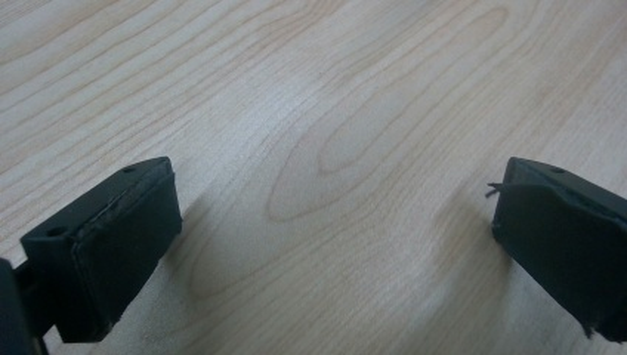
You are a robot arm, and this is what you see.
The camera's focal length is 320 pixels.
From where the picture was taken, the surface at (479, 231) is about 0.096 m away.
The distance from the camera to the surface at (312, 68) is 0.119 m.
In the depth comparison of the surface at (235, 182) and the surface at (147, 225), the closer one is the surface at (147, 225).
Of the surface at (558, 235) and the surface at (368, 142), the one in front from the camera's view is the surface at (558, 235).
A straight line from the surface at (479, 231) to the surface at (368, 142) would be 0.044 m long.
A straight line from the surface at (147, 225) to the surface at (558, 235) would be 0.089 m long.
